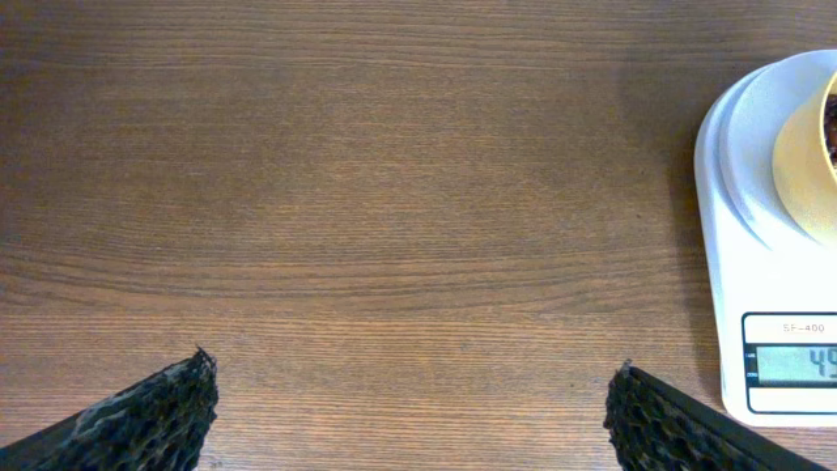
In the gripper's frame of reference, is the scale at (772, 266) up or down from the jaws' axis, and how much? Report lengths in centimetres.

Down 5 cm

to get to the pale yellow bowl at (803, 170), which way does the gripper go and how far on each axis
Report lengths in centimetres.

Right 20 cm, up 1 cm, forward 14 cm

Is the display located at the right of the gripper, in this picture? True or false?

True

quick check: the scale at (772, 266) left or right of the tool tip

Right

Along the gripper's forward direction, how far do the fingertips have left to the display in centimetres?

11 cm

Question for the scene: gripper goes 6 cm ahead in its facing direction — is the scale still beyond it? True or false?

True

